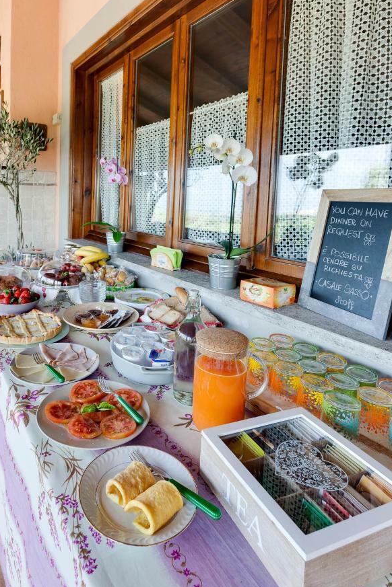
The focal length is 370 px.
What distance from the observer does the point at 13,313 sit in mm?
1356

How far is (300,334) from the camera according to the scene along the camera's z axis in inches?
38.2

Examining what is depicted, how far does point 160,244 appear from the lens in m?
1.84

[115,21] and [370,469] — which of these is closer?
[370,469]

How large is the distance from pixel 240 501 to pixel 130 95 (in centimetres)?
211

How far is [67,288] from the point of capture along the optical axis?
154 cm

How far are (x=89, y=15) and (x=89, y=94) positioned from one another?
0.44 metres

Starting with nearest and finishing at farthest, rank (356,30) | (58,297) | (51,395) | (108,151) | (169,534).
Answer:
(169,534) < (51,395) < (356,30) < (58,297) < (108,151)

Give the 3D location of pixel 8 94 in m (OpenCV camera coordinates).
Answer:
(-1.37, -1.46, 2.67)

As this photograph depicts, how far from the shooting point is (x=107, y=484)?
543 millimetres

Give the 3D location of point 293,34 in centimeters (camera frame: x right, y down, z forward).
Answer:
(31, -81, 115)

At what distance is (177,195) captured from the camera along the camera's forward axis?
167 centimetres

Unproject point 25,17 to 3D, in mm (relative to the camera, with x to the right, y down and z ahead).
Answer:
(-1198, -1951, 2565)

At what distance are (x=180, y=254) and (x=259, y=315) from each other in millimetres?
583

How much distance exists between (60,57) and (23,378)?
2.65 m

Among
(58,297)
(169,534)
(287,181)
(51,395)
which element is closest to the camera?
(169,534)

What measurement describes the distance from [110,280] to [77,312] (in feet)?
1.24

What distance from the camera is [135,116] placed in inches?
79.6

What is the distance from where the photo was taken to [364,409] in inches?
27.6

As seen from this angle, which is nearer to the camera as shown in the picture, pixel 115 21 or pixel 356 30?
pixel 356 30

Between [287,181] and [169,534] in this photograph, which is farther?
[287,181]

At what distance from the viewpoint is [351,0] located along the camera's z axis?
3.24 feet

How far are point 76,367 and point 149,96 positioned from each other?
5.12 feet
